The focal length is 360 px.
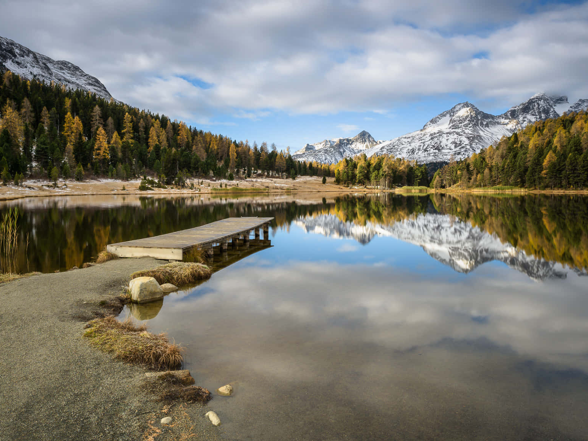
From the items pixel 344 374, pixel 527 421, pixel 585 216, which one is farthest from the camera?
pixel 585 216

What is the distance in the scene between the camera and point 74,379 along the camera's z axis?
219 inches

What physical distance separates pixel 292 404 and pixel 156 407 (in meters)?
2.02

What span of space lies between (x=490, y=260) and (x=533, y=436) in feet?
47.4

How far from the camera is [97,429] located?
14.6 feet

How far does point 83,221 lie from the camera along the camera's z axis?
29227 mm

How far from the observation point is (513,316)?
1032 cm

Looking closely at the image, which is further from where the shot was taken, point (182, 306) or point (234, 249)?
point (234, 249)

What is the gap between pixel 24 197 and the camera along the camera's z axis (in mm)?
61640

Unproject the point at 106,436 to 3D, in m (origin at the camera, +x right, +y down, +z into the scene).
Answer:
(-2.33, 2.69, 4.37)

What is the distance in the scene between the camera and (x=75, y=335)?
7234mm

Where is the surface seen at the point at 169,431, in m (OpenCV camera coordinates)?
(-1.61, 2.73, 4.56)

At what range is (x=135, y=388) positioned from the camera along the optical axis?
5.49 metres

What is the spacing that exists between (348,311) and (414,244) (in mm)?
14167

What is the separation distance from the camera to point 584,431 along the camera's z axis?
5204 millimetres

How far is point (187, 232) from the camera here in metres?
20.8

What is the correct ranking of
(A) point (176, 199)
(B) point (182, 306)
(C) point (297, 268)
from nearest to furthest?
(B) point (182, 306) → (C) point (297, 268) → (A) point (176, 199)

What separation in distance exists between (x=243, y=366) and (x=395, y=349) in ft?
11.0

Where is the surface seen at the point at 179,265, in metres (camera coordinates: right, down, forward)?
(-4.46, 1.74, 13.70)

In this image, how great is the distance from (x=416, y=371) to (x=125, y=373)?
5266mm

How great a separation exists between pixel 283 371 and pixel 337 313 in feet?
12.5

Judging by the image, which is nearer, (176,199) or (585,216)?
(585,216)

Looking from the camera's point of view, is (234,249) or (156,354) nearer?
(156,354)
